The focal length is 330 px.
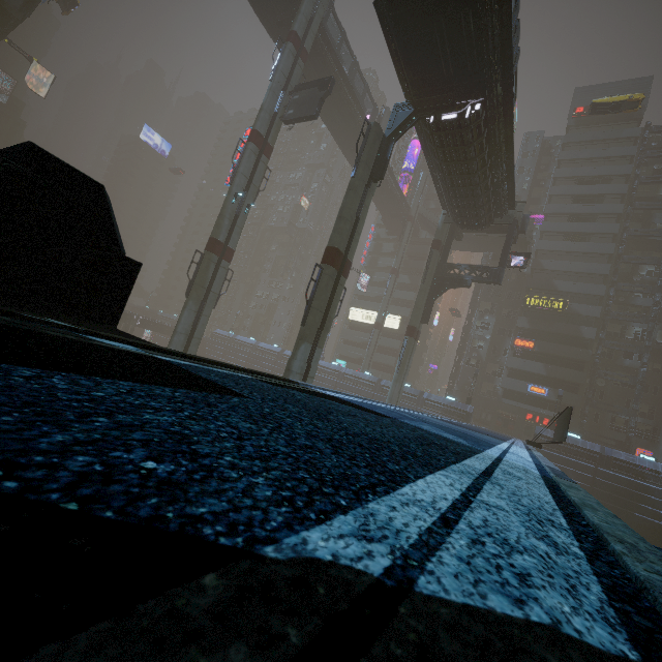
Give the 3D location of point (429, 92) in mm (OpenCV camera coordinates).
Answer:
(5568, -13438, 18656)

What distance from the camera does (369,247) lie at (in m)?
65.3

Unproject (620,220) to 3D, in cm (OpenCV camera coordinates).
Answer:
(4124, -1571, 4722)

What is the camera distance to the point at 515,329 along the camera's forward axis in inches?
1967

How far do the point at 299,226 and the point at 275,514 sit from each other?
79144 mm

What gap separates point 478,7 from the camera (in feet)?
46.4

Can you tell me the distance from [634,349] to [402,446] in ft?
183

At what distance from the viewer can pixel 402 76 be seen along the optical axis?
1856 cm

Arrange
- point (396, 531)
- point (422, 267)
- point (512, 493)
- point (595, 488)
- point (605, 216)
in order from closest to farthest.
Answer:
point (396, 531)
point (512, 493)
point (595, 488)
point (605, 216)
point (422, 267)

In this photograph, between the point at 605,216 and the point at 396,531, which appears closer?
the point at 396,531

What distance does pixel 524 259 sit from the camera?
29812mm

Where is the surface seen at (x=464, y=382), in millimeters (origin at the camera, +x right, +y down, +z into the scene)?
(20234, 7734, 50000)

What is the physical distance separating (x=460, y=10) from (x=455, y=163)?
8.06m

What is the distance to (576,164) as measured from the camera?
49562 millimetres

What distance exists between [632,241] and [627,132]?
15.6 metres

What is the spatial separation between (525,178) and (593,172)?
878cm

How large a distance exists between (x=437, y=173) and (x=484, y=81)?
8.01 m

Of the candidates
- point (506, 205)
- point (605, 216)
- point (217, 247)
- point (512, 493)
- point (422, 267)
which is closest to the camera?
point (512, 493)

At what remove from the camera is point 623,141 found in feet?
155

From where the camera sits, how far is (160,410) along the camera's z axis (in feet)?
4.69

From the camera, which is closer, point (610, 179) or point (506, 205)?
point (506, 205)

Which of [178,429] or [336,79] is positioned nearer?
[178,429]

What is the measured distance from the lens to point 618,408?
40.6 meters
